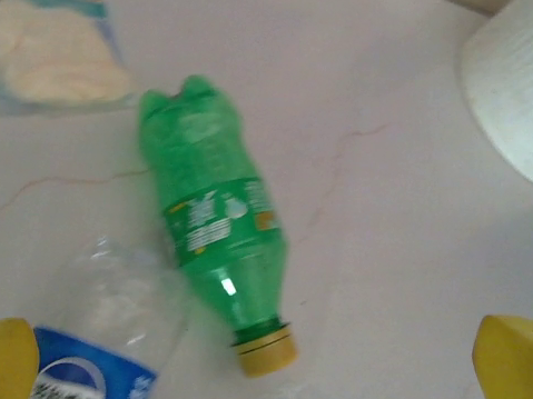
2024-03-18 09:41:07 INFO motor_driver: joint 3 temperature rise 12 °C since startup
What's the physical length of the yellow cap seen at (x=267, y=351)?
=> approximately 1.1 inches
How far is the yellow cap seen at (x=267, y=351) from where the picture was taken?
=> approximately 8.3 inches
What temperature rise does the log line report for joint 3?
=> 12 °C
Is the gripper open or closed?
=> Open
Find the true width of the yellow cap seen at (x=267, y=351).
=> approximately 0.7 inches
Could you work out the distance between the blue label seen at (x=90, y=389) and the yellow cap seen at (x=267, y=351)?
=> approximately 3.4 inches
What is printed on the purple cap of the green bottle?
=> The green bottle's cap is yellow, not purple.
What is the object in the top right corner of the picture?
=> It is a white, rounded object that is only partly in view.
